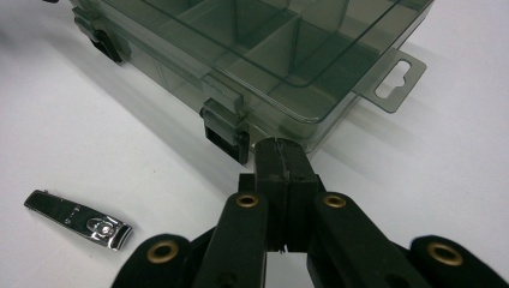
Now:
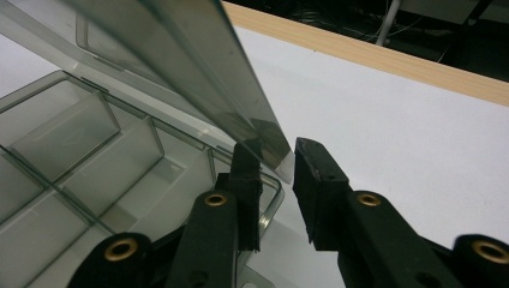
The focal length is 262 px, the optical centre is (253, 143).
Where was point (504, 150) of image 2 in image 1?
out of view
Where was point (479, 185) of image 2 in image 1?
out of view
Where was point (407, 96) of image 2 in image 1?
out of view
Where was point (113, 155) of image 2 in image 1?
out of view
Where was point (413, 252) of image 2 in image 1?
on the gripper
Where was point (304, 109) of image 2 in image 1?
out of view
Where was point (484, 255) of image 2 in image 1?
on the gripper
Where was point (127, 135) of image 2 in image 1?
out of view
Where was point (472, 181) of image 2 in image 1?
out of view
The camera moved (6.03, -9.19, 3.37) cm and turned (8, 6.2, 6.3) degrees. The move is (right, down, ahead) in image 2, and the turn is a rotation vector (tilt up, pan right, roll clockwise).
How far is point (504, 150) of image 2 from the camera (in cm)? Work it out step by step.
Same point in image 1: out of view, so can't triangulate
Depth by eye ≈ 20.7 cm
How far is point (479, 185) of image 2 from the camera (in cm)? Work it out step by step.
Same point in image 1: out of view, so can't triangulate
Depth by eye ≈ 18.6 cm
